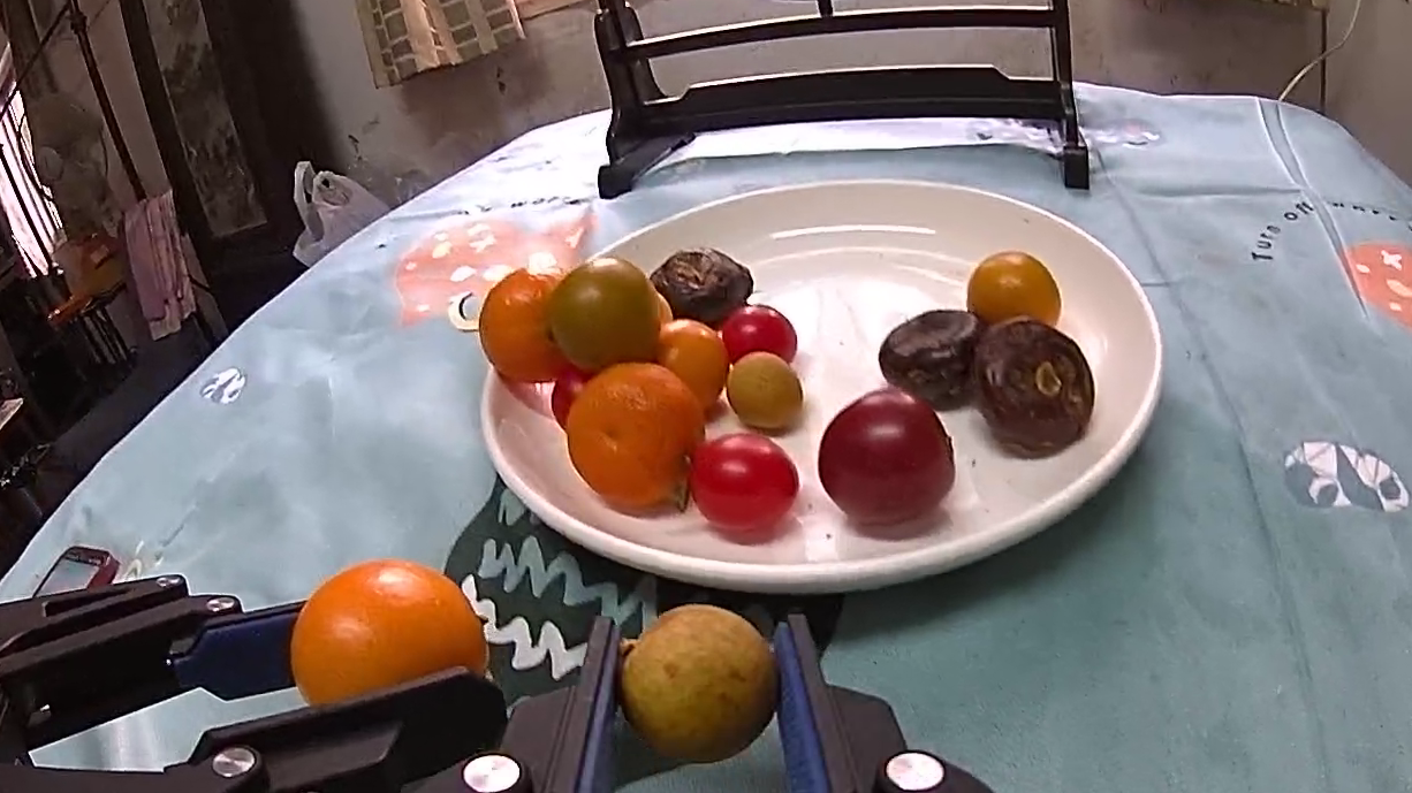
For a 40 millimeters opening, is the small yellow-brown round fruit at <698, 687> narrow enough? Return JSON.

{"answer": true}

For a 20 millimeters opening, is the red tomato at <743, 480> narrow enough? Return JSON.

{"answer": false}

Between the white plate at <844, 257> and the small yellow-brown round fruit at <698, 687>, what's the distance in mm? No need to be exact. Return JSON.

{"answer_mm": 276}

Which has the larger distance to the camera, the orange at <378, 625> or the white plate? Return JSON.

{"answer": "white plate"}

Which of these is closer to the viewer: the small yellow-brown round fruit at <698, 687> or the red tomato at <743, 480>? Return JSON.

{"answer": "small yellow-brown round fruit"}

